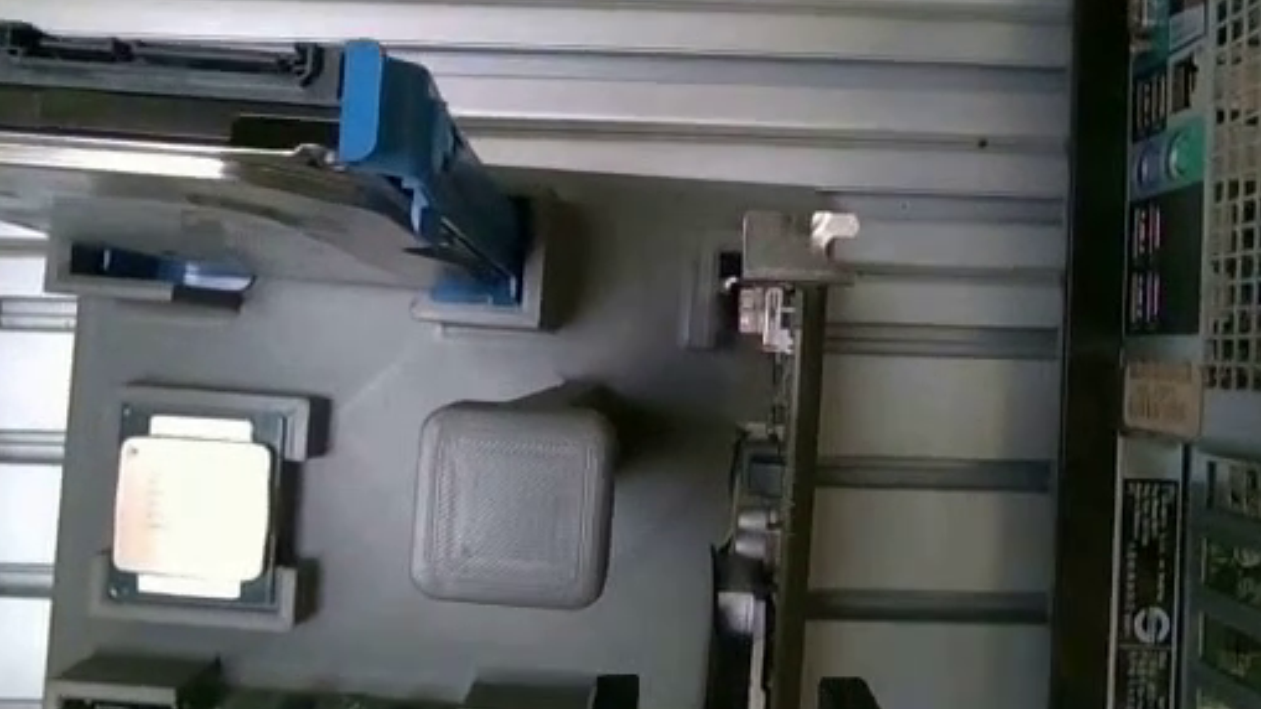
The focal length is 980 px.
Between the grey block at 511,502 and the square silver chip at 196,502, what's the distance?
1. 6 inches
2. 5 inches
1
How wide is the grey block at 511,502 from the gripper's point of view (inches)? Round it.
1 inch
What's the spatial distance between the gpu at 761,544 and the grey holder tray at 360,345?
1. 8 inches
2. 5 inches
2
